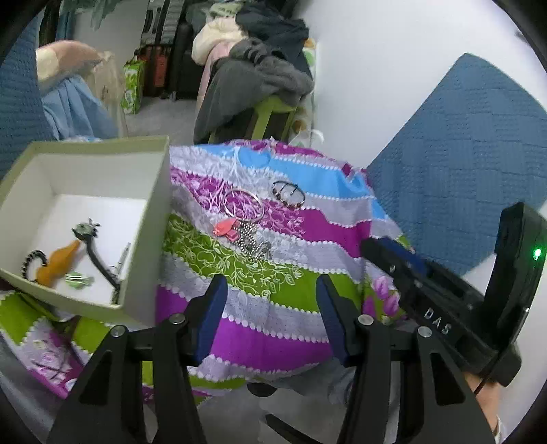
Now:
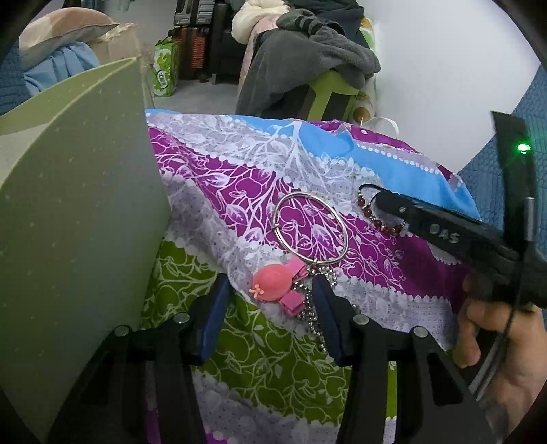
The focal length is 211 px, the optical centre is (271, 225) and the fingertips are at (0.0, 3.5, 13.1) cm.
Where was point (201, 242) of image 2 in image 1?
[187, 212]
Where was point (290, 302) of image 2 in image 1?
[231, 234]
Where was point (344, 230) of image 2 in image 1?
[262, 206]
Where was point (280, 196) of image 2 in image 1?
[226, 191]
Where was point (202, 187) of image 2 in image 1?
[187, 188]
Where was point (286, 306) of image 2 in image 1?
[229, 236]
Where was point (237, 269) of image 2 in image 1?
[206, 223]
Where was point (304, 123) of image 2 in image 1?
[242, 146]
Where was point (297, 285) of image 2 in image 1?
[234, 229]
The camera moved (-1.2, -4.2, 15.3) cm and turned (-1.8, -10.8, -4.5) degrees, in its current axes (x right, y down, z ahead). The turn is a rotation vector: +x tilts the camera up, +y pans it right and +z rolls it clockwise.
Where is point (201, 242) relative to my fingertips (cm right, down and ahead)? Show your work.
In image 1: (187, 212)
Lens distortion: small
Without the rotation = (187, 212) rotated by (1.8, 10.8, 4.5) degrees = (232, 201)
Disparity in y = 201 − 242 = -41 px
Pixels from centre = 201 − 225 = -24 px
Depth = (focal length × move down − pixels from centre × move ahead) ÷ disparity = (211 × (-4.2) − (-24) × 15.3) ÷ (-41) = (-886.2 − (-367.2)) ÷ (-41) = -519 ÷ (-41) = 12.7 cm
Right of the camera ≈ -4.4 cm
Down from the camera ≈ 1.1 cm
Offset = (right, down, depth) − fingertips = (-4.4, 1.1, 12.7) − (0.0, 3.5, 13.1) = (-4.4, -2.4, -0.4) cm
Would closing now pinch that exact spot? no
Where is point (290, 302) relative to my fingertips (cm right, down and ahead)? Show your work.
In image 1: (231, 234)
Lens distortion: small
Without the rotation = (231, 234) rotated by (1.8, 10.8, 4.5) degrees = (271, 226)
Disparity in y = 226 − 302 = -76 px
Pixels from centre = 226 − 225 = 1 px
Depth = (focal length × move down − pixels from centre × move ahead) ÷ disparity = (211 × (-4.2) − 1 × 15.3) ÷ (-76) = (-886.2 − 15.3) ÷ (-76) = -901.5 ÷ (-76) = 11.9 cm
Right of the camera ≈ 1.1 cm
Down from the camera ≈ 4.6 cm
Offset = (right, down, depth) − fingertips = (1.1, 4.6, 11.9) − (0.0, 3.5, 13.1) = (1.1, 1.1, -1.2) cm
Would closing now pinch that exact spot? yes
